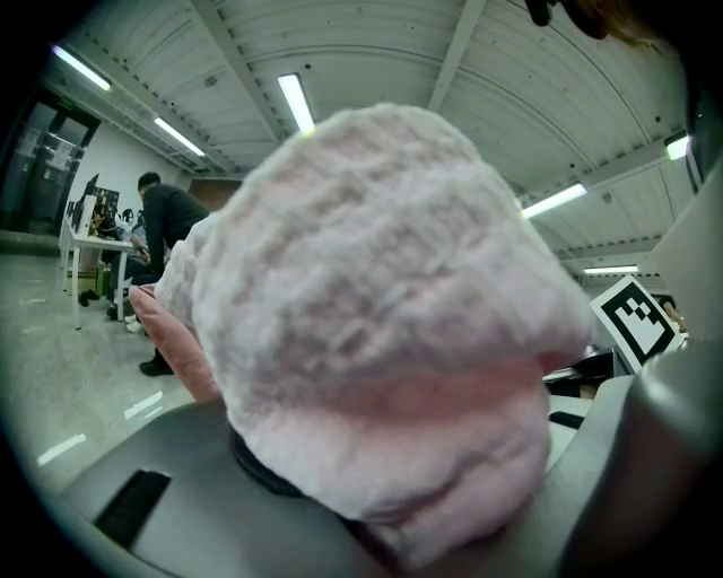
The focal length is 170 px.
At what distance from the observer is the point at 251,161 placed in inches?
106.99

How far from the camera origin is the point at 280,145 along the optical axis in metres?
1.969

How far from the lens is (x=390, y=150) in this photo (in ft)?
0.186
